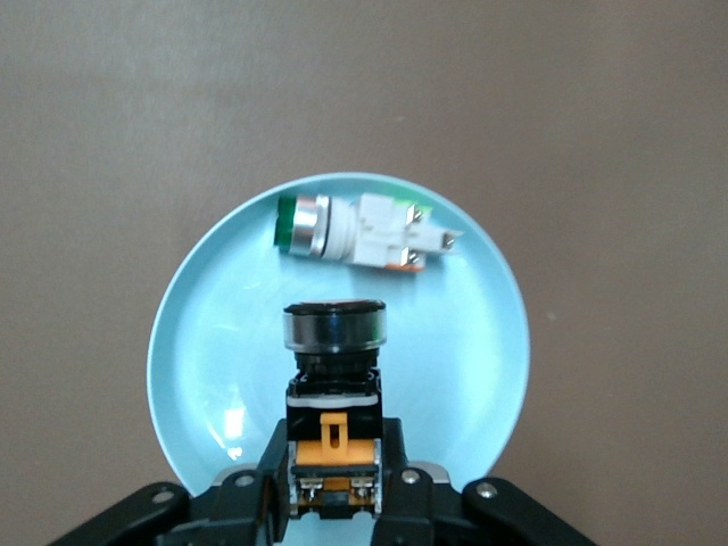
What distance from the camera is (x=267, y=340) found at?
217 mm

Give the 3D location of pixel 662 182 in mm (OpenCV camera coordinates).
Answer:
(180, -58, 266)

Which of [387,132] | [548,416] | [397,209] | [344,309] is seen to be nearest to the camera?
[344,309]

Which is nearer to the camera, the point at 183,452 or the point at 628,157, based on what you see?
the point at 183,452

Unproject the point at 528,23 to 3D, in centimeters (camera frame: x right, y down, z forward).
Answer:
(8.8, -13.9, 23.9)

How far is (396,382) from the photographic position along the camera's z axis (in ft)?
0.76

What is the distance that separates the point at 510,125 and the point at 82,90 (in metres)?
0.21

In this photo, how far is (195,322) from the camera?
20.6 cm

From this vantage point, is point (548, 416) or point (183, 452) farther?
point (548, 416)

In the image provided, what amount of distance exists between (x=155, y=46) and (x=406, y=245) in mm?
146

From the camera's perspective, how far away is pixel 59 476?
20.1 centimetres

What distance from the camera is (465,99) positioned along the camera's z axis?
0.768 feet

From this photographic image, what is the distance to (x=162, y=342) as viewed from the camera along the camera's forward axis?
7.70 inches

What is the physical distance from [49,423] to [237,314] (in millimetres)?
96

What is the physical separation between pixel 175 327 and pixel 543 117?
0.728 ft

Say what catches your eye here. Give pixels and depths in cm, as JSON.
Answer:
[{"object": "plate", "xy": [205, 341], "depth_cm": 20.9}, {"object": "switch", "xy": [364, 228], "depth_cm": 18.9}]

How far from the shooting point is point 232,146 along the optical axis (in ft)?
0.69

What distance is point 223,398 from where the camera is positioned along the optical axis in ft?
0.70
